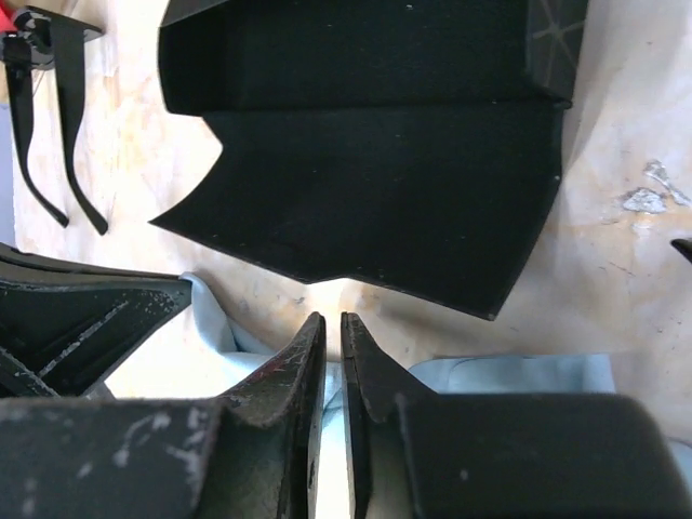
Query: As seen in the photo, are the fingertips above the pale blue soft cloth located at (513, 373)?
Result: yes
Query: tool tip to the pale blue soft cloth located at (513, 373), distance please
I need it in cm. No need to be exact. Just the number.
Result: 6
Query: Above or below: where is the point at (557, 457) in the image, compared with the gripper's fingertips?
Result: below
